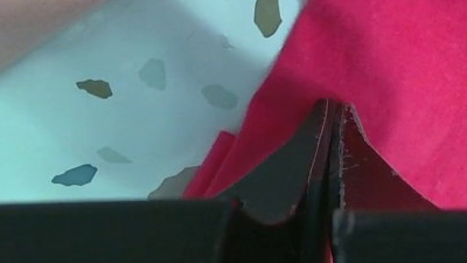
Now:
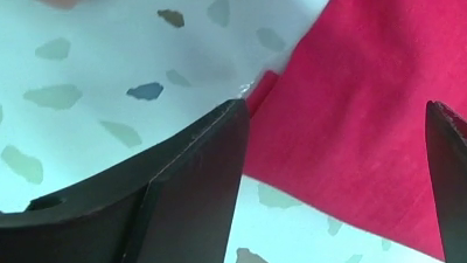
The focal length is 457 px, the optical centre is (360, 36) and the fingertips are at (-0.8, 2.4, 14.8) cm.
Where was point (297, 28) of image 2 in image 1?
[249, 80]
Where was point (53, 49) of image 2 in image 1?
out of view
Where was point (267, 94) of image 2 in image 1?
[224, 157]
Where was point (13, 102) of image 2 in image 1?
out of view
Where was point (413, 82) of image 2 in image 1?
[391, 123]
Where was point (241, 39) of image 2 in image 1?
[184, 100]
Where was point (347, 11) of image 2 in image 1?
[305, 54]
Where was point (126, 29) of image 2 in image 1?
[41, 109]
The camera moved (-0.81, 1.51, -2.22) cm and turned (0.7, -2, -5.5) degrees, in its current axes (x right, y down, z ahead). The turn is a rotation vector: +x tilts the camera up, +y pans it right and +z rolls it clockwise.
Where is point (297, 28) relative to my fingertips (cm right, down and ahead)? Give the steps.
In image 1: (249, 80)
Lens distortion: small
Without the rotation = (249, 80) rotated by (-0.7, 2, 5.5) degrees = (262, 75)
Shift in y = 75 - 28 = 47 px
Pixels from centre = 75 - 36 = 39 px
Depth = (focal length * move down - pixels from centre * move ahead) / shift = (457 * 1.51 - 39 * (-2.22)) / 47 = (690.07 - (-86.58)) / 47 = 776.65 / 47 = 16.5 cm
Right of the camera = (x - centre x) * depth / focal length = (297 - 360) * 16.5 / 457 = -2.3 cm
Down from the camera = (y - centre y) * depth / focal length = (28 - 36) * 16.5 / 457 = -0.3 cm
Offset = (right, down, depth) - fingertips = (-2.3, -0.3, 16.5) - (-0.8, 2.4, 14.8) = (-1.5, -2.7, 1.7) cm
Is that point where the fingertips would close? no
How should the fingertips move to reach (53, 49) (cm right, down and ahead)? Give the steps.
In image 1: out of view, so can't triangulate
Estimated depth: about 14.2 cm
Right of the camera: about -9.7 cm
Down from the camera: about 0.4 cm
Offset = (right, down, depth) - fingertips = (-9.7, 0.4, 14.2) - (-0.8, 2.4, 14.8) = (-8.9, -2.0, -0.6) cm
Is that point where the fingertips would close? no
